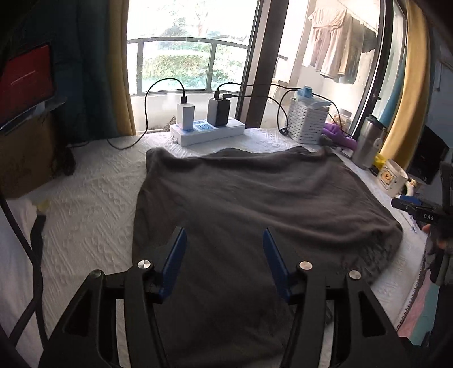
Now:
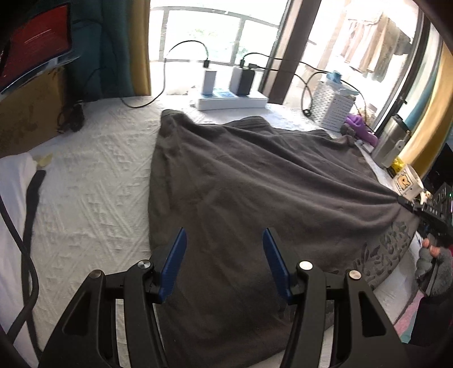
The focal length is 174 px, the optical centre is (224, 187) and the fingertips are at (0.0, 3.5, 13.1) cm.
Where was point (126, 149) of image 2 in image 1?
[121, 192]
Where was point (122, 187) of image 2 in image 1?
[122, 228]
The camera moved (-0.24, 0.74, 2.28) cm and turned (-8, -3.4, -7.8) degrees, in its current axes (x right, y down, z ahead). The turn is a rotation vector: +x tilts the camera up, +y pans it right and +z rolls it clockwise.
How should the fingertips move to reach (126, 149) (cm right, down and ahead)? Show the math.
In image 1: (121, 192)
Lens distortion: too large to triangulate
Estimated depth ≈ 22.1 cm
Right of the camera ≈ -14.3 cm
Down from the camera ≈ -5.5 cm
From the fingertips = (right, down, depth) - fingertips = (-14.3, -5.5, 22.1) - (0.0, 3.5, 13.1) = (-14.3, -9.0, 9.0) cm
Between the fingers? no
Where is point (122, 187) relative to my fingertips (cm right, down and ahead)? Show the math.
In image 1: (122, 228)
Lens distortion: too large to triangulate
Estimated depth ≈ 18.3 cm
Right of the camera ≈ -12.3 cm
Down from the camera ≈ 0.0 cm
From the fingertips = (right, down, depth) - fingertips = (-12.3, 0.0, 18.3) - (0.0, 3.5, 13.1) = (-12.3, -3.5, 5.2) cm
Between the fingers? no
